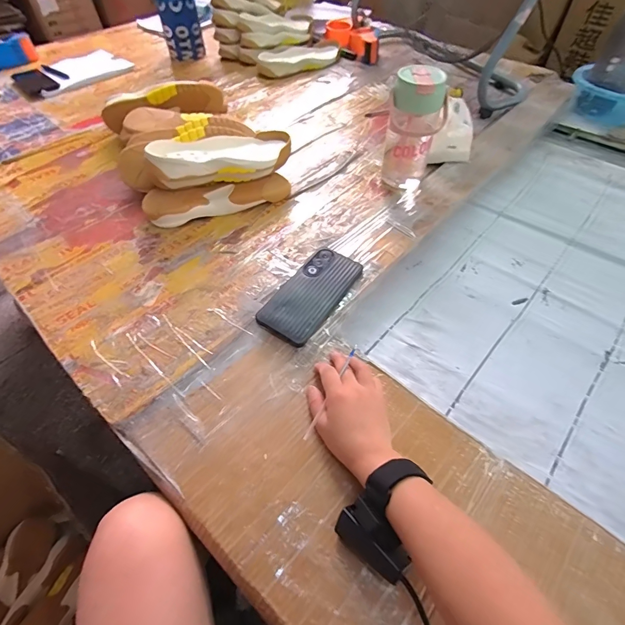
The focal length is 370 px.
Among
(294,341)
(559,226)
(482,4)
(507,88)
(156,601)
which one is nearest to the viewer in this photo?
(156,601)

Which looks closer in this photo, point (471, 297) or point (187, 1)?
point (471, 297)

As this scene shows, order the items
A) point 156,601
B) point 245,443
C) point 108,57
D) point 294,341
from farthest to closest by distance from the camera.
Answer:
point 108,57 → point 294,341 → point 245,443 → point 156,601

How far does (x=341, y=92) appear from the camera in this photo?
38.98 inches

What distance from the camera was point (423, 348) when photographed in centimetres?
54.1

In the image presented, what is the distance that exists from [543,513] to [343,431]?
0.214 metres

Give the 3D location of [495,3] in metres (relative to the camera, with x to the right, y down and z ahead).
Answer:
(0.781, -1.320, 1.590)

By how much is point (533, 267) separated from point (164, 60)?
117.9cm

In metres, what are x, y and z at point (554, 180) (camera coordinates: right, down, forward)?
(0.526, -0.286, 0.809)

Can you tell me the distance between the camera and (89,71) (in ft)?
3.598

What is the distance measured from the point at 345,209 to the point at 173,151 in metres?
0.306

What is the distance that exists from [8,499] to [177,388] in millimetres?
625

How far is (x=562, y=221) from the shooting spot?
72.1 centimetres

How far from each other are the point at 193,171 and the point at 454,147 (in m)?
0.492

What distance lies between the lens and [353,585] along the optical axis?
0.339 metres

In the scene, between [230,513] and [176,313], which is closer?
[230,513]

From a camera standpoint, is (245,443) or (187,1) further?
(187,1)

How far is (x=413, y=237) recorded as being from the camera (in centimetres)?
61.2

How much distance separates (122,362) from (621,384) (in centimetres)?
65.9

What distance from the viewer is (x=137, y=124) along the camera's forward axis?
729 mm

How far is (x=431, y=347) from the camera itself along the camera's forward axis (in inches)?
21.35

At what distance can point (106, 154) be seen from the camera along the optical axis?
0.794 m

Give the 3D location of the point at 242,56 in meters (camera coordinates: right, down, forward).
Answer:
(-0.204, -0.746, 1.087)
